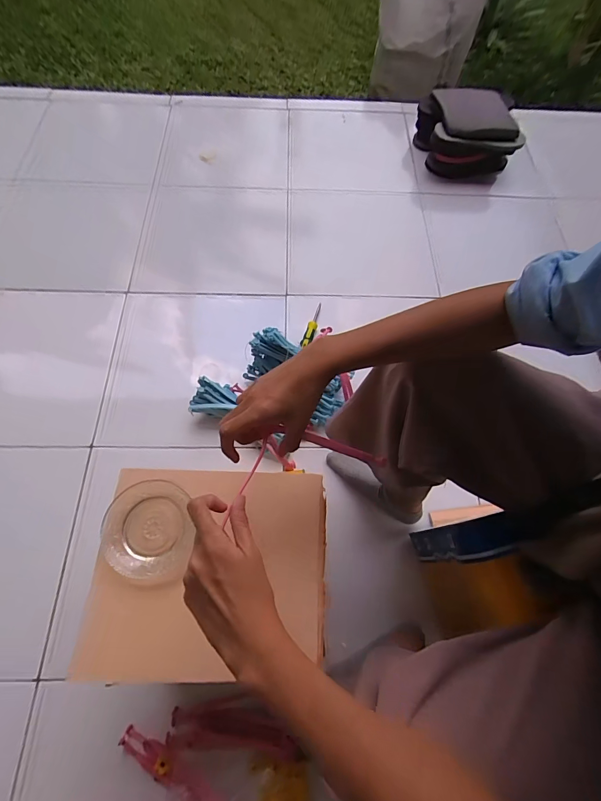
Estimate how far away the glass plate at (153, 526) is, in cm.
46.8
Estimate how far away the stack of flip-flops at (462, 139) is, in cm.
108.8
